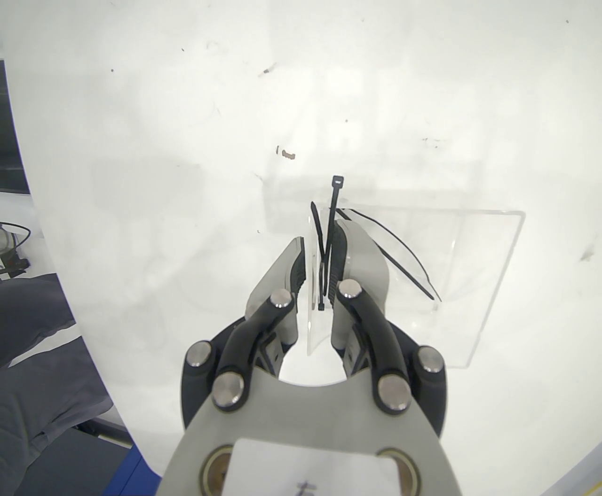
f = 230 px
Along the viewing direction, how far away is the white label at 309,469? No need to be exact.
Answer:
0.04m
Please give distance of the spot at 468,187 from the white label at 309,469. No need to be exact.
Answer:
0.14m
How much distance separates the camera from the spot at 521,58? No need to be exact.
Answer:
0.10m
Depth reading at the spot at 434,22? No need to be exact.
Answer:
0.10m
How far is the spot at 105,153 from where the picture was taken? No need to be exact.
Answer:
0.13m
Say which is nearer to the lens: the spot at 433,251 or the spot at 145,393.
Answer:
The spot at 433,251
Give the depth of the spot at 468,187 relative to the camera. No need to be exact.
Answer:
0.12m
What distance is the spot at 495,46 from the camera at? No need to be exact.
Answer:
0.10m
